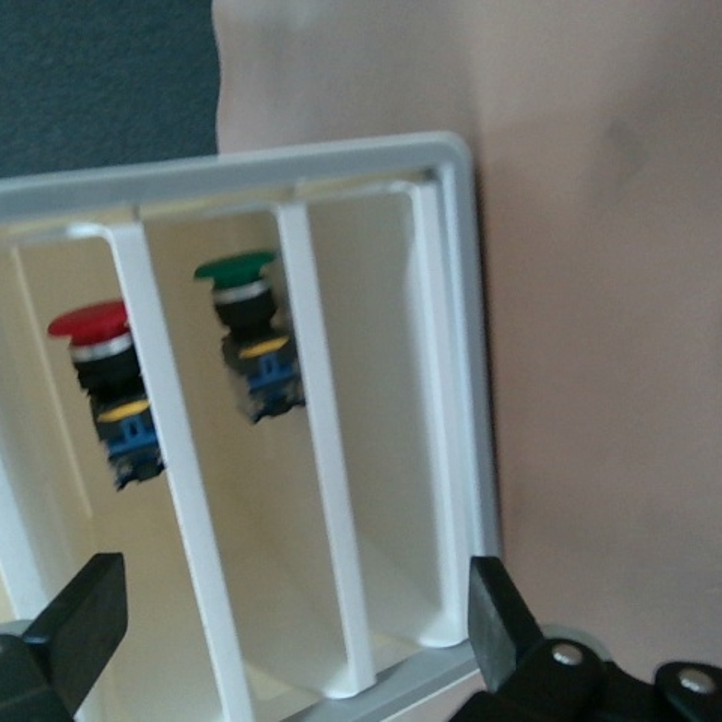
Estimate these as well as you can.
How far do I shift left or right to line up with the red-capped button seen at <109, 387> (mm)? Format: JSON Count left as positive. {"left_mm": 87}
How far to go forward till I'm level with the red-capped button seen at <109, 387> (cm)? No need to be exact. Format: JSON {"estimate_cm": 9}
